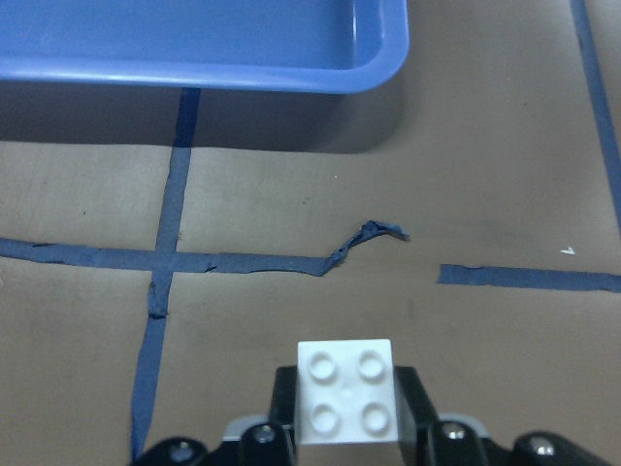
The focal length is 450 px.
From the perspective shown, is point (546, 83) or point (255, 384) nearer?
point (255, 384)

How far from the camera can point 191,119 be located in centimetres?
24.4

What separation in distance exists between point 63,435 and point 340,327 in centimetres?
12.6

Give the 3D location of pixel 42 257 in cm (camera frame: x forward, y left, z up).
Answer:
(21.4, 12.8, -1.2)

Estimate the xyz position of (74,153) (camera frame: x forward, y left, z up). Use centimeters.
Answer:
(23.4, 12.3, 4.1)

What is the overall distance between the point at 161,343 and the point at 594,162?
24.8 centimetres

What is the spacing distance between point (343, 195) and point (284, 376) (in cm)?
11.1

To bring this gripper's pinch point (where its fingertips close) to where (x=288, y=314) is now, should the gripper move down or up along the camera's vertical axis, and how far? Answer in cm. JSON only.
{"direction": "up", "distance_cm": 2.0}

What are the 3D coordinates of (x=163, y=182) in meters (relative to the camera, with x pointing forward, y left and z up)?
(0.231, 0.076, 0.026)

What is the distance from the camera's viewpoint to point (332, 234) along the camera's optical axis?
0.227m

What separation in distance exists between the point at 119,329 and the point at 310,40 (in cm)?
19.2

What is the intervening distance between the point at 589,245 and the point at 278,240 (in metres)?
0.161

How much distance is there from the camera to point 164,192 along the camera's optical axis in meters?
0.229

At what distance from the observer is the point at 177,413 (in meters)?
0.194

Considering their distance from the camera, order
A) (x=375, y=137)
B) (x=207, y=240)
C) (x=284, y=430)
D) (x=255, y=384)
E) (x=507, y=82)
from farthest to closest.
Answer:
(x=507, y=82) → (x=375, y=137) → (x=207, y=240) → (x=255, y=384) → (x=284, y=430)

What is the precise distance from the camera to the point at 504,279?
22.5 cm

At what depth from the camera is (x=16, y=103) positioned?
0.793ft

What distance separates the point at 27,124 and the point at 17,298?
0.308 feet

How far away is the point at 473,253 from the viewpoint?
22.9 cm

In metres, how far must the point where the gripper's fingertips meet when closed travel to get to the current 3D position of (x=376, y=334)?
0.055

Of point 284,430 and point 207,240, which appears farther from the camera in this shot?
point 207,240

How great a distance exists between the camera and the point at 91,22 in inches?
10.41

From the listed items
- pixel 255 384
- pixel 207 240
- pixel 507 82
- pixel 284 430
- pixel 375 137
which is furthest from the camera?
pixel 507 82

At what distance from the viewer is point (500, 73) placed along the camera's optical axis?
0.889 ft

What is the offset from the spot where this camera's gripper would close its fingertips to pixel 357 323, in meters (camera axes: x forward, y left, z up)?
(0.052, -0.009, 0.015)

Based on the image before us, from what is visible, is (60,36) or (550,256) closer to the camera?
(550,256)

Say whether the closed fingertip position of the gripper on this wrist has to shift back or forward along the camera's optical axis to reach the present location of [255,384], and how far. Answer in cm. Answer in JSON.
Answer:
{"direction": "forward", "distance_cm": 3.9}
